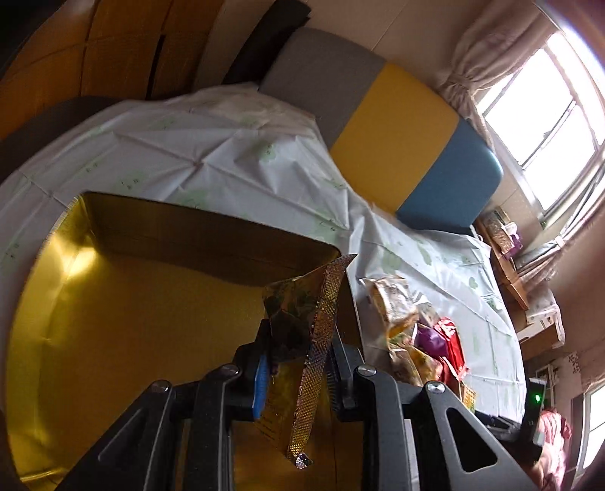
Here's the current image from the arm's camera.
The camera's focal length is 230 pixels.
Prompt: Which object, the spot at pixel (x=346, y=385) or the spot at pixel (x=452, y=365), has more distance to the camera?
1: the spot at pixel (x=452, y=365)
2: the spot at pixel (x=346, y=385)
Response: 1

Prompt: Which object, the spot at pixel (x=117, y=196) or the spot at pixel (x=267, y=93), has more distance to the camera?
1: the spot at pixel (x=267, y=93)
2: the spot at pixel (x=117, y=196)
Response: 1

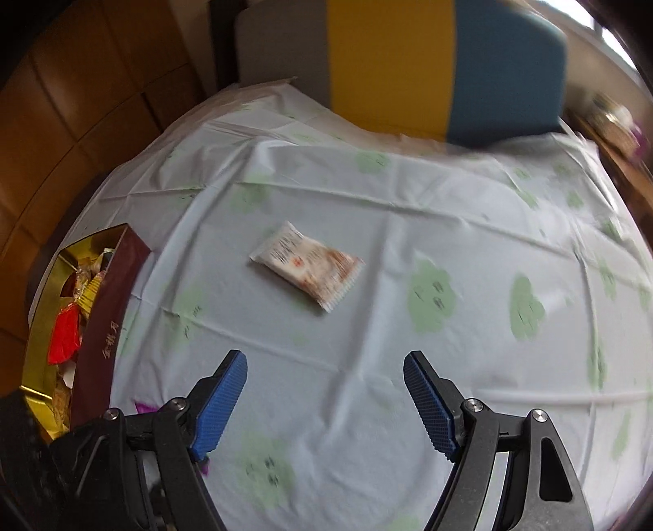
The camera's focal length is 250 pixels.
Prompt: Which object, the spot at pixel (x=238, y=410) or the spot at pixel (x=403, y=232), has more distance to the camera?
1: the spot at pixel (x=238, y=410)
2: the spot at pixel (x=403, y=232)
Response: 2

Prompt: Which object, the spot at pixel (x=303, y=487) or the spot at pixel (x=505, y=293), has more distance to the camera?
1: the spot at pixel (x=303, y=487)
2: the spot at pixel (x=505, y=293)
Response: 2

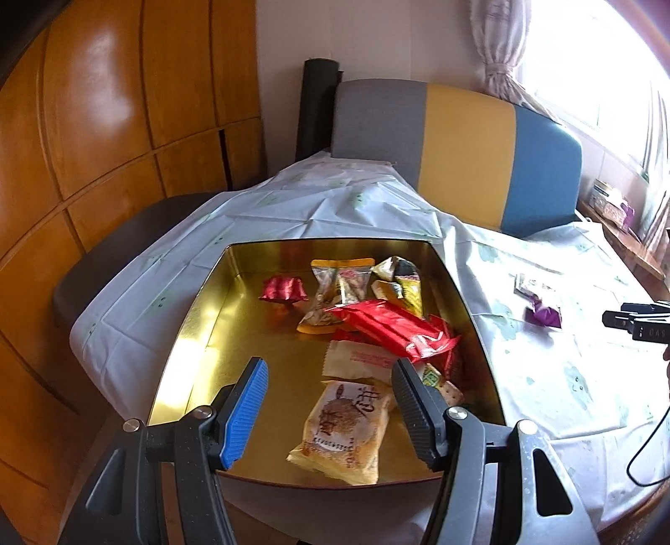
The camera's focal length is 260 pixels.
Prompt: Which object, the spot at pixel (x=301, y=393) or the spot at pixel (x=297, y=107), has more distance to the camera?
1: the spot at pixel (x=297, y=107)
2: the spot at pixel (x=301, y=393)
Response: 1

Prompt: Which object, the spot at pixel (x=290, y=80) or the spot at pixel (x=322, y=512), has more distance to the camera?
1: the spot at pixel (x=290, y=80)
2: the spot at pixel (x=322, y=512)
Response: 1

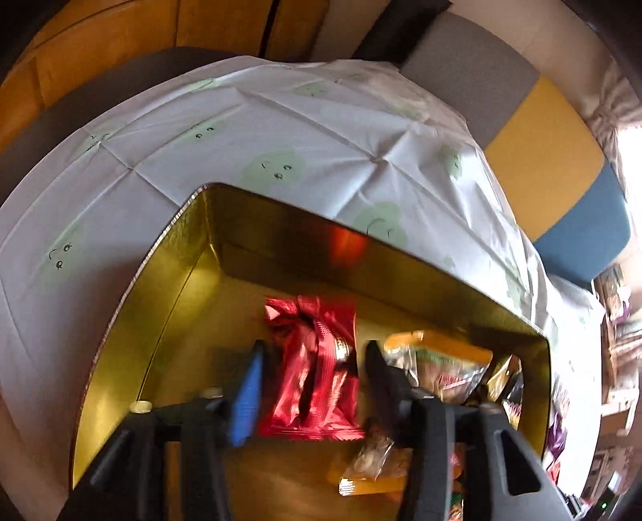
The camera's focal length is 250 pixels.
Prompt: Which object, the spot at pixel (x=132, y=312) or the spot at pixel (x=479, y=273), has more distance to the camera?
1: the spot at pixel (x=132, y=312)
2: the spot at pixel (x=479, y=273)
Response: 2

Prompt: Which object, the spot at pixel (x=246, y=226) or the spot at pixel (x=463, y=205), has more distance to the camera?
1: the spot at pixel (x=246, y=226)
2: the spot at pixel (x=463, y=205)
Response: 2

